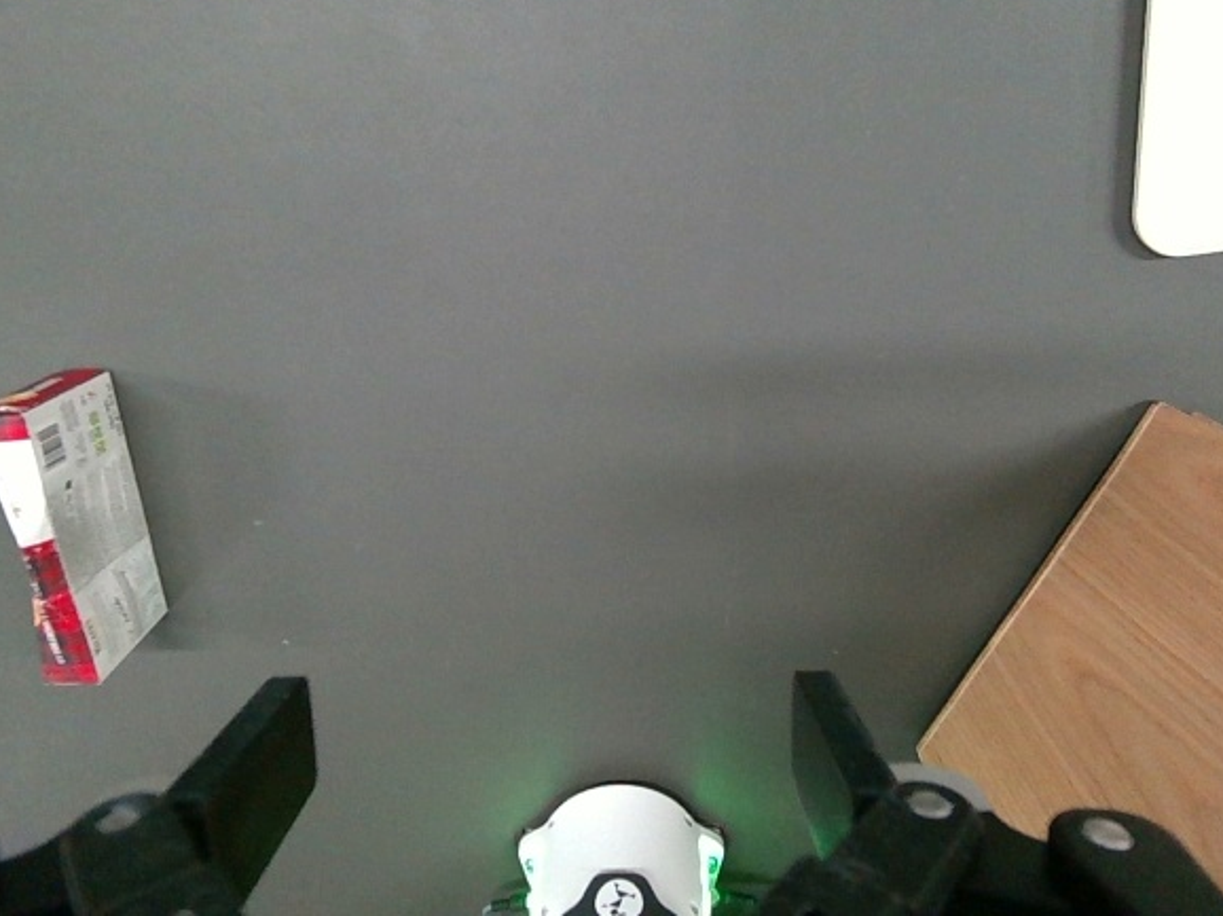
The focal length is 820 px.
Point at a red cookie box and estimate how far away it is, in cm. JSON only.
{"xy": [70, 525], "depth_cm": 57.8}
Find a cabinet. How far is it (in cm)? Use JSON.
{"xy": [1135, 673], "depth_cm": 53.3}
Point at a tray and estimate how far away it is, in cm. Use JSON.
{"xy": [1211, 81], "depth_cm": 53.8}
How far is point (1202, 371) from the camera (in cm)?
60.5
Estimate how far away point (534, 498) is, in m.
0.650
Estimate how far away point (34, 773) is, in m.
0.753
